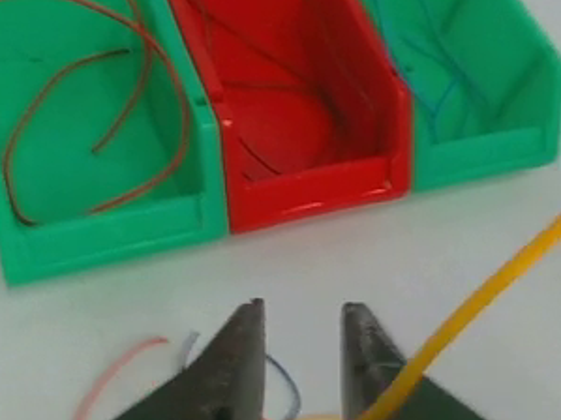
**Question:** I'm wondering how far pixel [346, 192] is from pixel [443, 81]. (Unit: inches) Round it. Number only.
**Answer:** 7

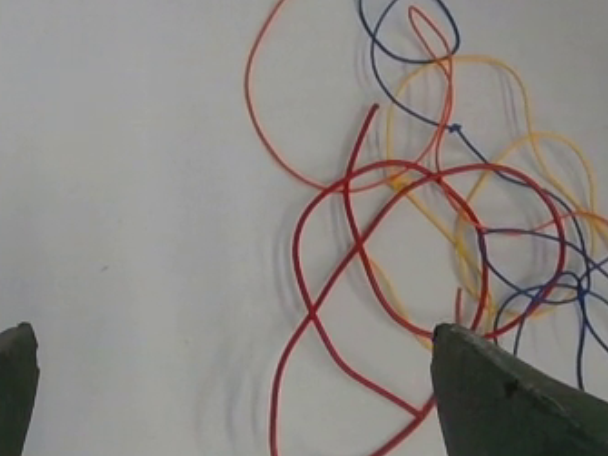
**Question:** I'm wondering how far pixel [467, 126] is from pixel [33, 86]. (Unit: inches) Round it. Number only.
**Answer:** 10

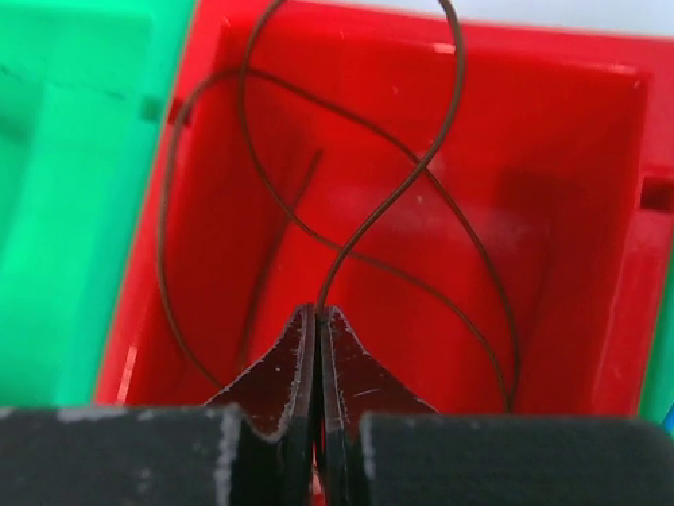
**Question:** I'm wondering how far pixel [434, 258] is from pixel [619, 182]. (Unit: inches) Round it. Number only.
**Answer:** 3

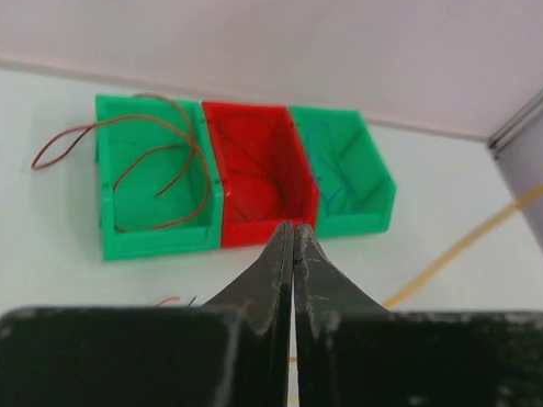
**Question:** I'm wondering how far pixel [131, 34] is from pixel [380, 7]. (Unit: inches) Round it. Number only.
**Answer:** 14

